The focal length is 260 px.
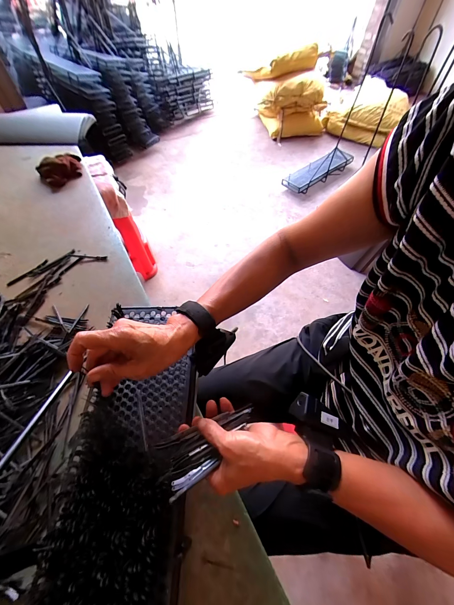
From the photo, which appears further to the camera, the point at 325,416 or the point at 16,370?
the point at 16,370

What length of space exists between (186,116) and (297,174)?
0.921m

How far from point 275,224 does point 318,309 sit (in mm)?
586

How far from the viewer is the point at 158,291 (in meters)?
1.225

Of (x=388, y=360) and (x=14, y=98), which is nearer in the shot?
(x=388, y=360)

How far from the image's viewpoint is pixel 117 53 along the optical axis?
1360 millimetres

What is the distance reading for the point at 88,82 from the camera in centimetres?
128.2

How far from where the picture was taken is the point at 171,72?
1.645m

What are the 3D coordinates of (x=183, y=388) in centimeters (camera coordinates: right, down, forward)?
(-6.0, 11.9, 35.5)

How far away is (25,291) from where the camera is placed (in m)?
0.547

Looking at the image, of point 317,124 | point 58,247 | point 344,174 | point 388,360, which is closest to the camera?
point 388,360

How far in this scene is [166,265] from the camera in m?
1.311

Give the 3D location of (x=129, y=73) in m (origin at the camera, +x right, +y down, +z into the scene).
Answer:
(-0.545, -1.282, 1.429)

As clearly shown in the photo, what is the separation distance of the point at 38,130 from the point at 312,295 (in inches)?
51.72

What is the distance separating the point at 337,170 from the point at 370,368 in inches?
70.11

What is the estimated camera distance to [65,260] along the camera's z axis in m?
0.590

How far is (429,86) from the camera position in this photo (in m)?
1.119

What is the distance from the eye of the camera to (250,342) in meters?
1.093

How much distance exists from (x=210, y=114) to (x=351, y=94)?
1186 millimetres

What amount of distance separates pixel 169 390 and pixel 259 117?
7.174 ft

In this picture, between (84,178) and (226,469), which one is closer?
(226,469)

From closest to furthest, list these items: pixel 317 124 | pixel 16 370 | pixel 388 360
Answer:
pixel 388 360 → pixel 16 370 → pixel 317 124

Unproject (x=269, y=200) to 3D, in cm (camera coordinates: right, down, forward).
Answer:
(25.5, -61.4, 153.2)
